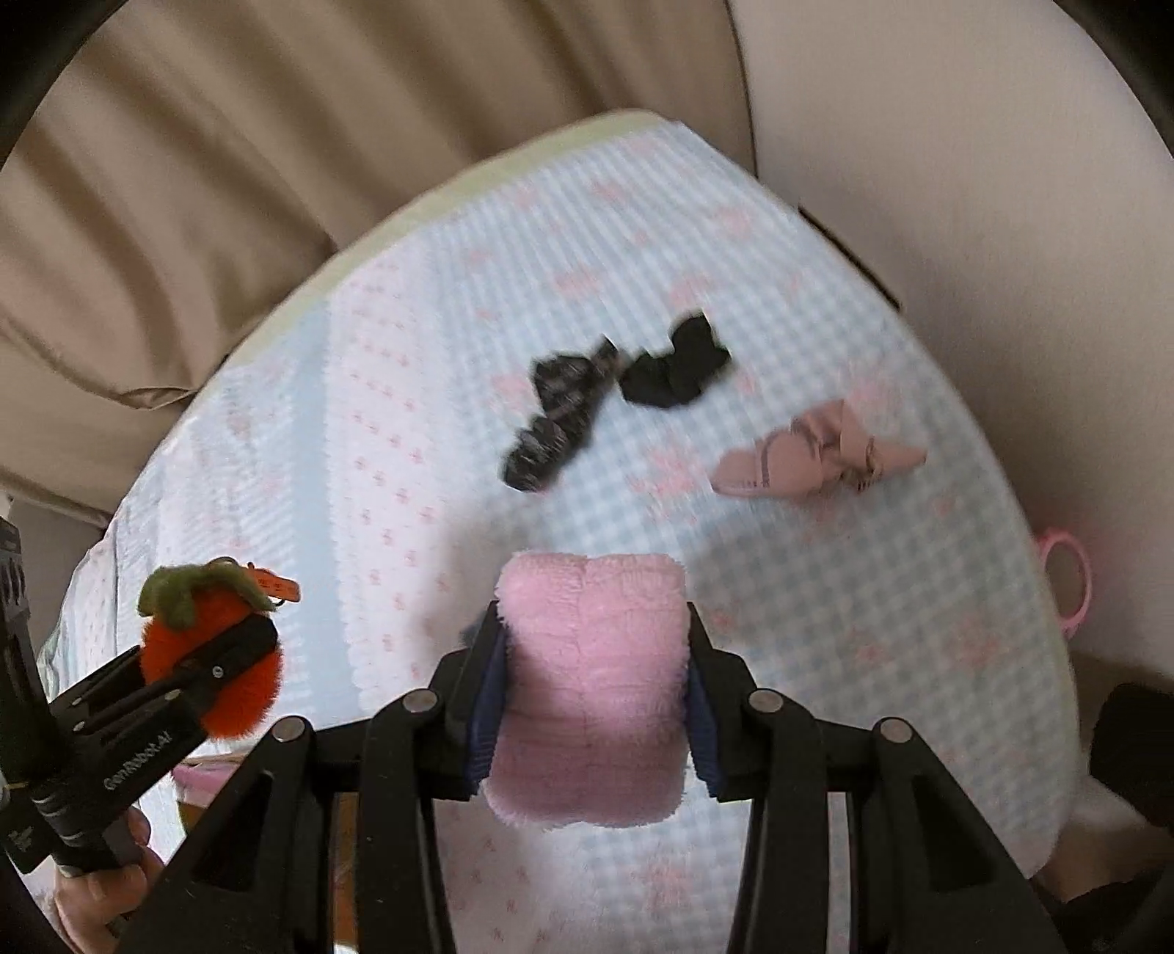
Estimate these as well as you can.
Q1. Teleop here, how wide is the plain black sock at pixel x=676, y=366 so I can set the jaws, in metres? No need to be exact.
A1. 0.04 metres

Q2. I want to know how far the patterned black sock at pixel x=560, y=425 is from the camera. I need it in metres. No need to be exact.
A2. 0.31 metres

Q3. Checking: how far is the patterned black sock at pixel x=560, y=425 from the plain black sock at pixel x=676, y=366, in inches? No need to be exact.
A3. 4 inches

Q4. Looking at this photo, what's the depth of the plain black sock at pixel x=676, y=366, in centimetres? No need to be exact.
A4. 30 centimetres

